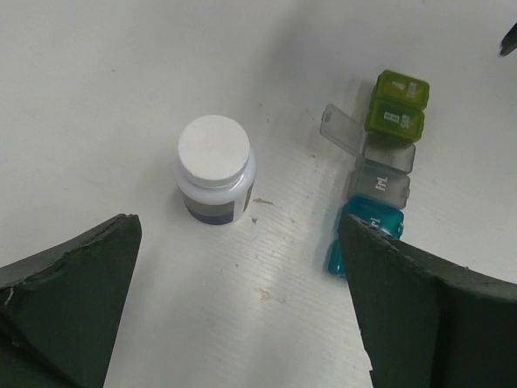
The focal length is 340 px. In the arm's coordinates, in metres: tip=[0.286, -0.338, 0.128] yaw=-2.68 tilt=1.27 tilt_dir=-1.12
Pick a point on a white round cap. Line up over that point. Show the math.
White round cap: at (214, 146)
Going straight down, the gripper lands at: (233, 262)
Offset right in the image ≈ -0.012 m
Offset up in the image ≈ 0.046 m
Image right, in the arm's axes = (cos(yaw), sin(yaw)) = (cos(-2.68), sin(-2.68)) = (-0.895, -0.445)
Image up, in the arm's axes = (-sin(yaw), cos(yaw)) = (0.445, -0.895)
Move = offset right · image right + offset up · image up = -0.012 · (-0.895, -0.445) + 0.046 · (0.445, -0.895) = (0.031, -0.036) m
Target = tip + move = (0.286, -0.338) + (0.031, -0.036) = (0.317, -0.374) m
Length of the move = √(0.031² + (-0.036)²) = 0.048 m
Lined up before moving (within 0.02 m)? 0.048 ≥ 0.02, so no
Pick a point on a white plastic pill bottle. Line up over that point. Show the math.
White plastic pill bottle: at (214, 169)
Going straight down, the gripper lands at: (233, 262)
Offset right in the image ≈ -0.011 m
Offset up in the image ≈ 0.034 m
Image right, in the arm's axes = (cos(yaw), sin(yaw)) = (cos(-2.68), sin(-2.68)) = (-0.895, -0.445)
Image up, in the arm's axes = (-sin(yaw), cos(yaw)) = (0.445, -0.895)
Move = offset right · image right + offset up · image up = -0.011 · (-0.895, -0.445) + 0.034 · (0.445, -0.895) = (0.025, -0.026) m
Target = tip + move = (0.286, -0.338) + (0.025, -0.026) = (0.311, -0.364) m
Length of the move = √(0.025² + (-0.026)²) = 0.036 m
Lined up before moving (within 0.02 m)? 0.036 ≥ 0.02, so no
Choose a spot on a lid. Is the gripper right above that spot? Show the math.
Lid: at (378, 182)
Going straight down, the gripper lands at: (233, 262)
Offset right in the image ≈ 0.104 m
Offset up in the image ≈ 0.054 m
Image right, in the arm's axes = (cos(yaw), sin(yaw)) = (cos(-2.68), sin(-2.68)) = (-0.895, -0.445)
Image up, in the arm's axes = (-sin(yaw), cos(yaw)) = (0.445, -0.895)
Move = offset right · image right + offset up · image up = 0.104 · (-0.895, -0.445) + 0.054 · (0.445, -0.895) = (-0.069, -0.095) m
Target = tip + move = (0.286, -0.338) + (-0.069, -0.095) = (0.217, -0.433) m
Length of the move = √((-0.069)² + (-0.095)²) = 0.117 m
Lined up (within 0.02 m)? 0.117 ≥ 0.02, so no
